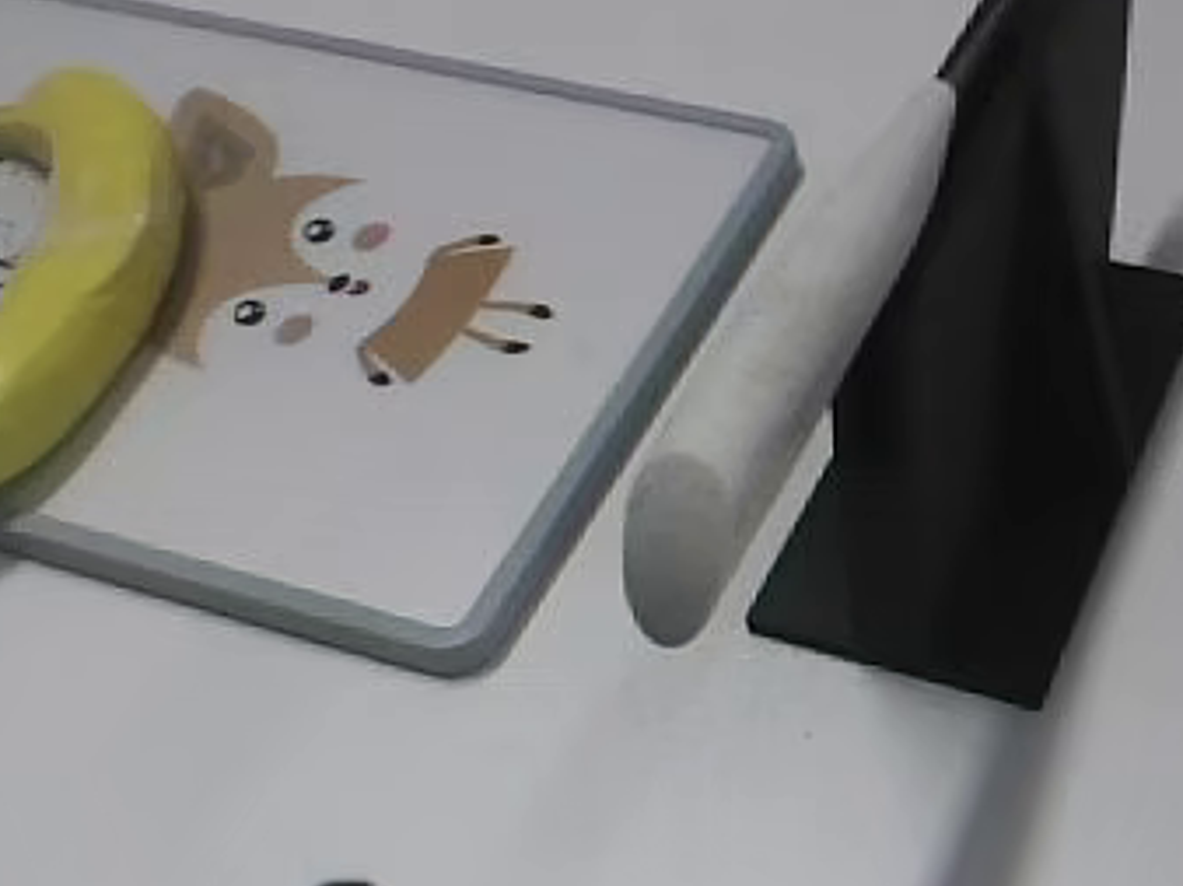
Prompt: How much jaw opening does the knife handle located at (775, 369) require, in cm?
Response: ~2.2 centimeters.

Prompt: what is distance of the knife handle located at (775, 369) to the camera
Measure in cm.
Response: ~27.5 centimeters.

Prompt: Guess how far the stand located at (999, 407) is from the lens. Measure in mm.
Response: ~409 millimeters.

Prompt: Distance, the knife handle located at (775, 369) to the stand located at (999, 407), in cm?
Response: ~14.3 centimeters.

